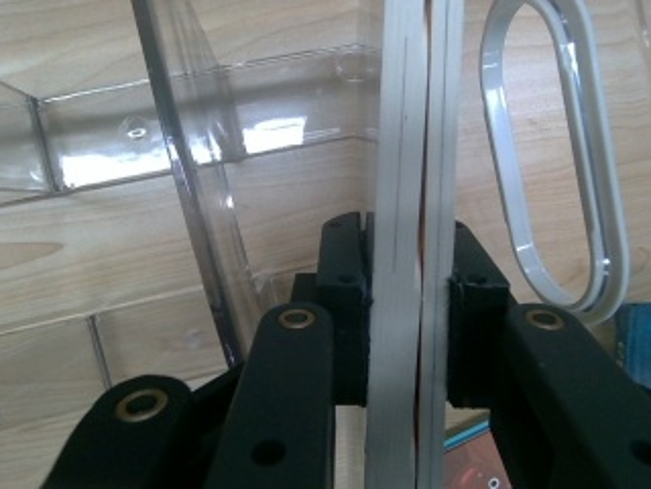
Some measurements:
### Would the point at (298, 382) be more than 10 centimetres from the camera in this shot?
No.

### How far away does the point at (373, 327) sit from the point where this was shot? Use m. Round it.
Around 0.08 metres.

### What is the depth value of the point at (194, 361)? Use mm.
Around 213 millimetres.

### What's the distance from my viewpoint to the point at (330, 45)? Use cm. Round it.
Around 21 centimetres.

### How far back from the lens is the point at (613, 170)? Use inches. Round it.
Around 3 inches.

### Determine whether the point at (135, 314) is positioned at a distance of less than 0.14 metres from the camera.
No.

